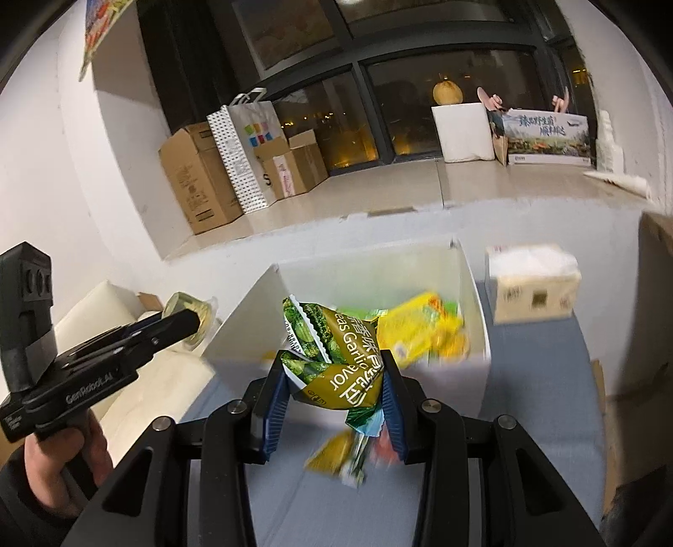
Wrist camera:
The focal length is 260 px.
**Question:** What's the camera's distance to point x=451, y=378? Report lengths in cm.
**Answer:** 16.8 cm

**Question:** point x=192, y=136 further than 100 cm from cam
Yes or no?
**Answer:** no

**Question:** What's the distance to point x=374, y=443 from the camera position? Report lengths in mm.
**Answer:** 221 mm

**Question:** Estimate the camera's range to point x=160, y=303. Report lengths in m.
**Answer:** 1.010 m

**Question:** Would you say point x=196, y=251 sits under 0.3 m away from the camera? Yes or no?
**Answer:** no

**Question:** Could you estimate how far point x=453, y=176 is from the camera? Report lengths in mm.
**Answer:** 519 mm

